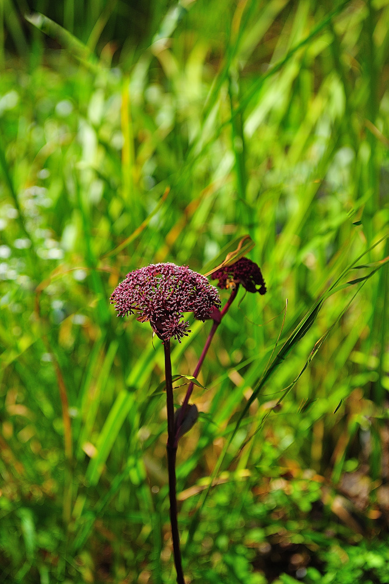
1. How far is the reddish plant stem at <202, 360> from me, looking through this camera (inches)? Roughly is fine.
approximately 23 inches
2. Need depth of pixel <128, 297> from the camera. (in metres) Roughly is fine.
approximately 0.53 metres
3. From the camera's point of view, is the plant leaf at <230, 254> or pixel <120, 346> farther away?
pixel <120, 346>
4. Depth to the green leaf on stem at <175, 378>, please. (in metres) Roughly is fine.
approximately 0.59 metres
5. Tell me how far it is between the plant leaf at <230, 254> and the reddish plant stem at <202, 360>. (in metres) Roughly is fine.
approximately 0.10 metres
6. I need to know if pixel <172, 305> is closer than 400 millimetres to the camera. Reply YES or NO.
NO
